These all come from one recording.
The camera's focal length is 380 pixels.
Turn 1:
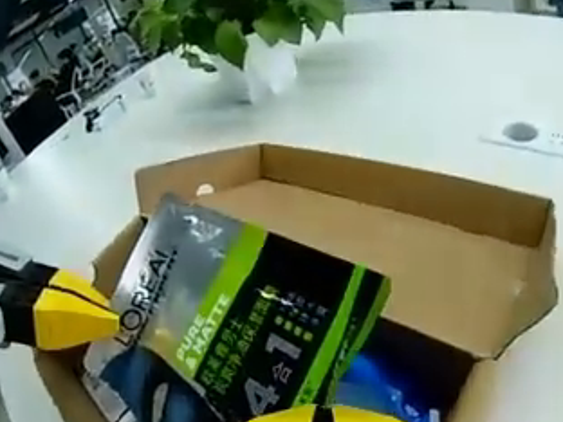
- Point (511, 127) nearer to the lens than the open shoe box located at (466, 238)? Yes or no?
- No.
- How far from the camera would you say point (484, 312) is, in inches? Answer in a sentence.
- That's 6 in.
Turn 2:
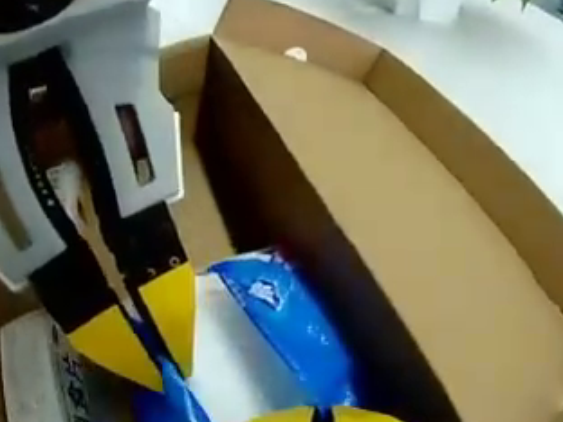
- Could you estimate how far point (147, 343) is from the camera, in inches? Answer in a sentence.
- It's roughly 5 in from the lens.
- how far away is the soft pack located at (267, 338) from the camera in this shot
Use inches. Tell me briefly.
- Depth: 5 in.
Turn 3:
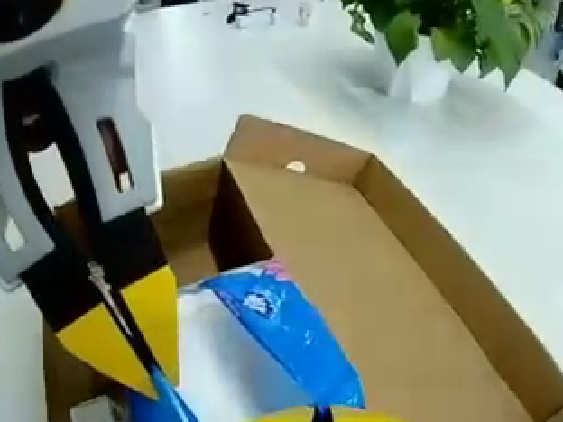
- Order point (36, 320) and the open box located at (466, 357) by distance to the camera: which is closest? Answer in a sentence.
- The open box located at (466, 357) is the nearer one.
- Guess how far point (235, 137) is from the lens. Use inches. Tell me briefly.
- 12 in.
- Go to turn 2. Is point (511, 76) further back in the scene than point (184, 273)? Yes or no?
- Yes.
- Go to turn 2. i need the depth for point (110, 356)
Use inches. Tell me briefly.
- 4 in from the camera.
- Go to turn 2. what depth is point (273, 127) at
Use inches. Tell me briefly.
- Close to 7 in.
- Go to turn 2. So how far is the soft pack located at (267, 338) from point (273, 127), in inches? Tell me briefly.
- roughly 4 in
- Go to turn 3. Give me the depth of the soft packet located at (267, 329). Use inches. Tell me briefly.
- Roughly 6 in from the viewpoint.
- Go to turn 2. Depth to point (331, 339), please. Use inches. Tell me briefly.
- Estimated at 5 in.
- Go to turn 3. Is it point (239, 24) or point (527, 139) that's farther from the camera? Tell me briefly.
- Looks like point (239, 24).
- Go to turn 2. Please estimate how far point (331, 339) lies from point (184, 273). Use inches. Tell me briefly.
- Approximately 2 in.
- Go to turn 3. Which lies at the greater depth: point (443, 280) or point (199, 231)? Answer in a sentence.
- Point (199, 231) is deeper.
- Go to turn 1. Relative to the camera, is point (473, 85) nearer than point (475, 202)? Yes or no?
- No.
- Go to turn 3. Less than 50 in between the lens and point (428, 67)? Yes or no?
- Yes.
